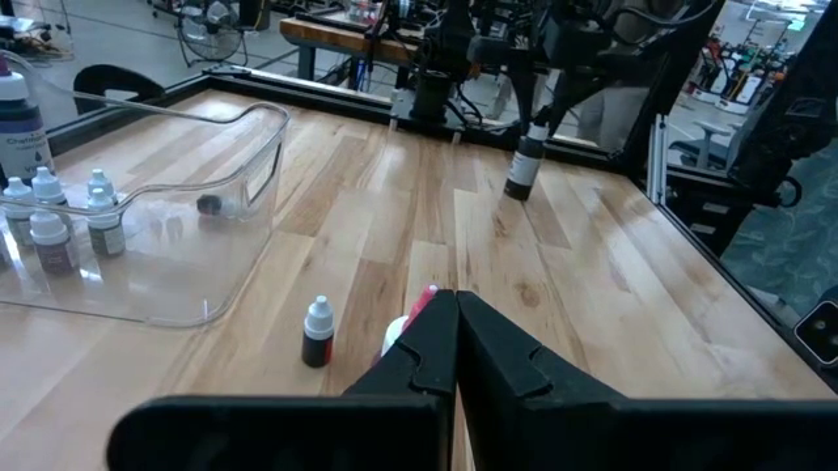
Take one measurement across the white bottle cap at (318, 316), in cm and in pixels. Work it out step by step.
True size ≈ 2.7 cm
Edge pixels: (318, 296), (318, 339)
Size in pixels = 339 - 296 = 43 px
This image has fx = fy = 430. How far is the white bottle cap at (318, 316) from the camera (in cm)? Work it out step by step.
Depth = focal length · true size / size in pixels = 430 · 2.7 / 43 = 27.0 cm
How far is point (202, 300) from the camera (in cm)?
29.6
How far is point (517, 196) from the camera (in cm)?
55.8
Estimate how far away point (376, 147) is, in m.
0.624
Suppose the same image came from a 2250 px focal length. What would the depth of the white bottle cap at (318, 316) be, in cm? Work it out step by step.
Depth = focal length · true size / size in pixels = 2250 · 2.7 / 43 = 141.3 cm
